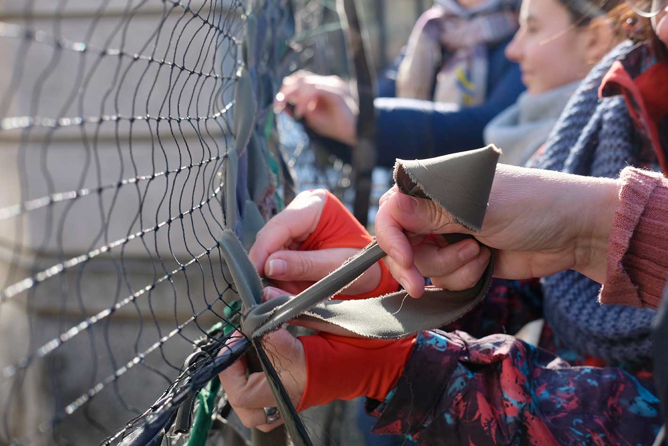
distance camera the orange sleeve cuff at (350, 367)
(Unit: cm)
around 76 cm
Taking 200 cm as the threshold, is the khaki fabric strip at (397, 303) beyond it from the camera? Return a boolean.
false
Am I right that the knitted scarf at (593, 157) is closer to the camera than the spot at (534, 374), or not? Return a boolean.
false
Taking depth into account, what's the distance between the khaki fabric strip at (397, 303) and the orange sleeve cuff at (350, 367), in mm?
around 70 mm
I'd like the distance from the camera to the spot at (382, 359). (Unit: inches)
around 31 in
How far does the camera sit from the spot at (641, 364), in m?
around 0.87 m
